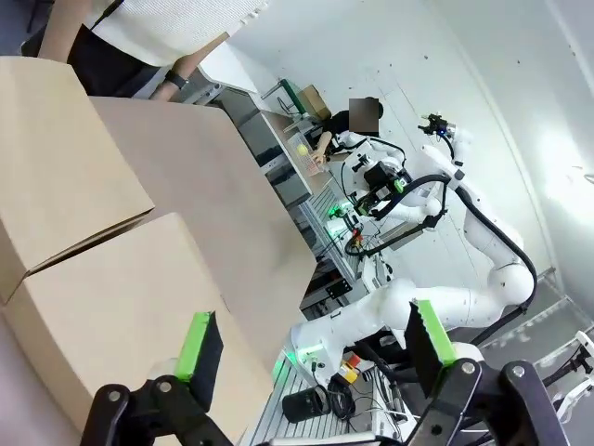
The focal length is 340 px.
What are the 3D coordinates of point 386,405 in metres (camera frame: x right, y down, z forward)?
(0.316, 0.625, 1.046)

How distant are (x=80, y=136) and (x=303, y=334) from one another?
2.682ft

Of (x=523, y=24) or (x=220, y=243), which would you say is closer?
(x=220, y=243)

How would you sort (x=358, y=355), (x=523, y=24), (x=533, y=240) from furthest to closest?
(x=533, y=240)
(x=523, y=24)
(x=358, y=355)

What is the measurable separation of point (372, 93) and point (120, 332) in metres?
3.097

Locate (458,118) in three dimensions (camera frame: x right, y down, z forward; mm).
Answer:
(1522, -1034, 2820)

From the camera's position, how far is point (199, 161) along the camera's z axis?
73.1 centimetres

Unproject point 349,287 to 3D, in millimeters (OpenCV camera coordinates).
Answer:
(344, 389, 2164)

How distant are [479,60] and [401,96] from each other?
0.825 meters

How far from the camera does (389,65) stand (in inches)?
110.39

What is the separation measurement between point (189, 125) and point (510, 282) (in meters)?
0.891

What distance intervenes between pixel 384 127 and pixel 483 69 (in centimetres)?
110.2

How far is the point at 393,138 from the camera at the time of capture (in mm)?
3001

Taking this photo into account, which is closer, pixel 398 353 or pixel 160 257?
pixel 160 257

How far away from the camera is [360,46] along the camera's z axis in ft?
9.174

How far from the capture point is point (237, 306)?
23.55 inches

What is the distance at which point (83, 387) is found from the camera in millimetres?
204

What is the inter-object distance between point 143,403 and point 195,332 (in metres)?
0.035

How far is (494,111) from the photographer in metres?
2.672

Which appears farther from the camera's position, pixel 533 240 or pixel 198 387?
pixel 533 240

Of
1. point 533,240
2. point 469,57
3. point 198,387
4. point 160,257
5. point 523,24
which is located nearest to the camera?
point 198,387

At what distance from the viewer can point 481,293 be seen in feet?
2.576

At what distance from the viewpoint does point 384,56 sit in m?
2.785
